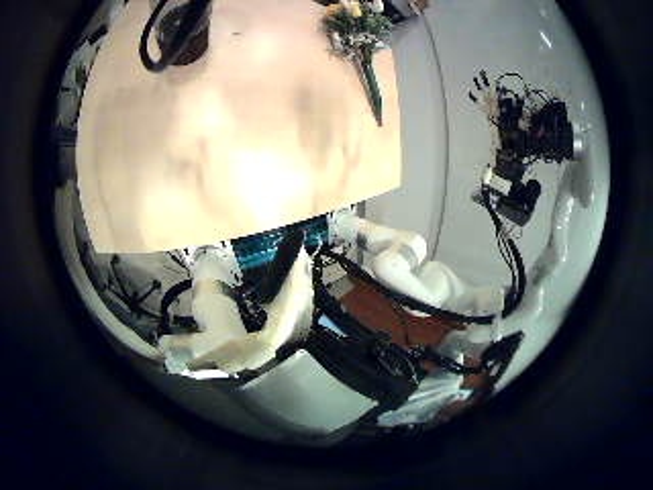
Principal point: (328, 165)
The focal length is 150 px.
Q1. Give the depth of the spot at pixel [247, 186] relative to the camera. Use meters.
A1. 0.332 m

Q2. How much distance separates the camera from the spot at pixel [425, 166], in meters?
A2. 1.037 m

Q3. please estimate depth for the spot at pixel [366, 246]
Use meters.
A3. 0.425 m

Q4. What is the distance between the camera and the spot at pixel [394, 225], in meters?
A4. 1.272 m

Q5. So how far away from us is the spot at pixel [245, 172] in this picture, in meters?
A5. 0.328 m

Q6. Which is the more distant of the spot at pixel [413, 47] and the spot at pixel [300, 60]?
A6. the spot at pixel [413, 47]

